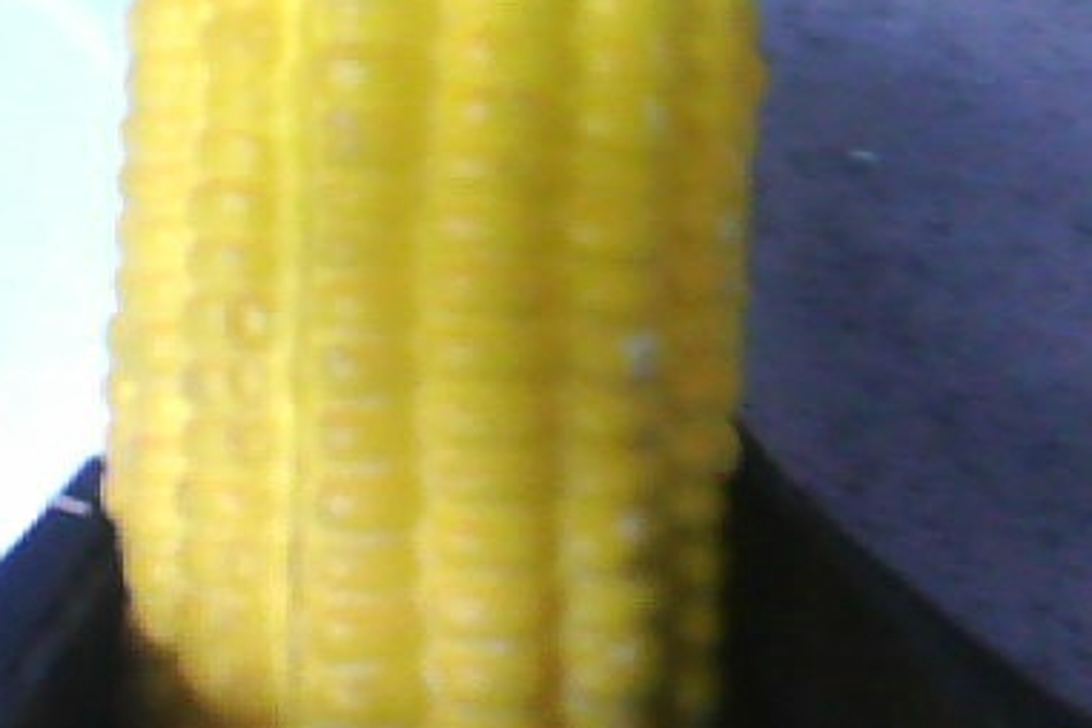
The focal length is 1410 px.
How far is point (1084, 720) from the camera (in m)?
0.073
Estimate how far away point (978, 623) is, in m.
0.248
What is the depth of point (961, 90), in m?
0.267
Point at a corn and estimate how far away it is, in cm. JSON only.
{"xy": [445, 84], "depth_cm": 9.0}
